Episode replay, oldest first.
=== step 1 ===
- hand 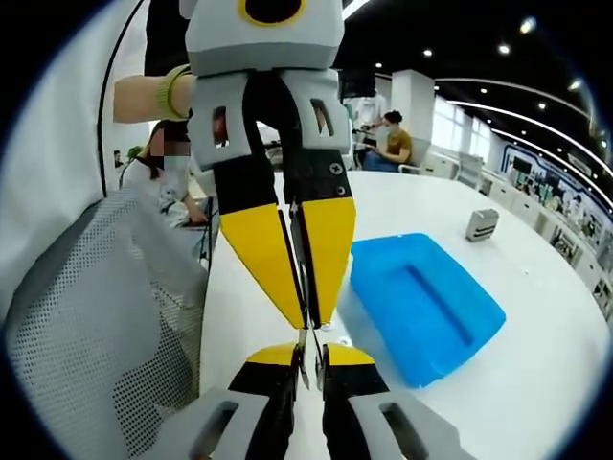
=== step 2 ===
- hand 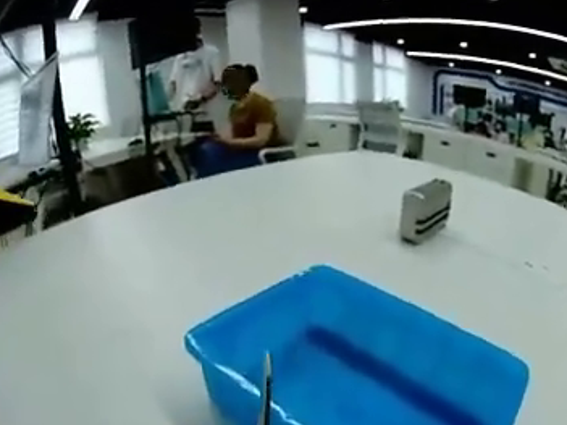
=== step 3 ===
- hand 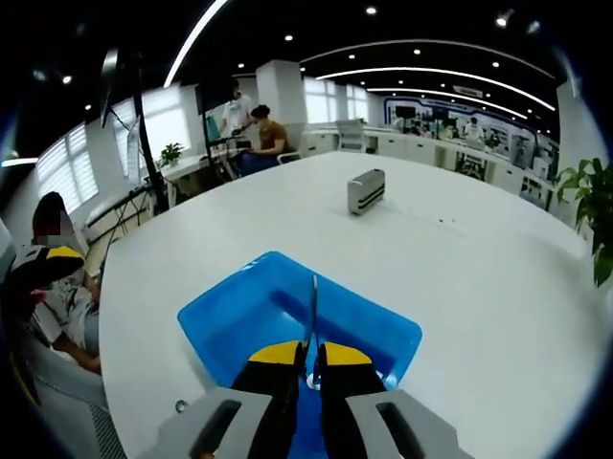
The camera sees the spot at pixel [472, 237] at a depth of 28.9 cm.
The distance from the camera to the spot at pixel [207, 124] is 137.8 cm.
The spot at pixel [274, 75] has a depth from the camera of 269.3 cm.
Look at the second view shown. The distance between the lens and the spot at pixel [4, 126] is 286.6 cm.
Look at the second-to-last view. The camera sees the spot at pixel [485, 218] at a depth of 53.9 cm.
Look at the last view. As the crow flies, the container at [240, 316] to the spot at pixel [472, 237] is 40.1 cm.
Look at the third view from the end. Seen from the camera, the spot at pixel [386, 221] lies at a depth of 39.0 cm.
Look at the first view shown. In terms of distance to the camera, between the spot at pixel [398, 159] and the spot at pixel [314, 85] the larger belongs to the spot at pixel [398, 159].
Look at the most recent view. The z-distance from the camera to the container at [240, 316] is 19.5 cm.
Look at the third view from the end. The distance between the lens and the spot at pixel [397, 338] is 14.9 cm.
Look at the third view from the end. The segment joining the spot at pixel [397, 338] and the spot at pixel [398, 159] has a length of 203.6 cm.
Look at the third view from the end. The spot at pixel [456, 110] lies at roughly 337.9 cm from the camera.
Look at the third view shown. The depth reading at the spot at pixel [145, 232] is 42.8 cm.
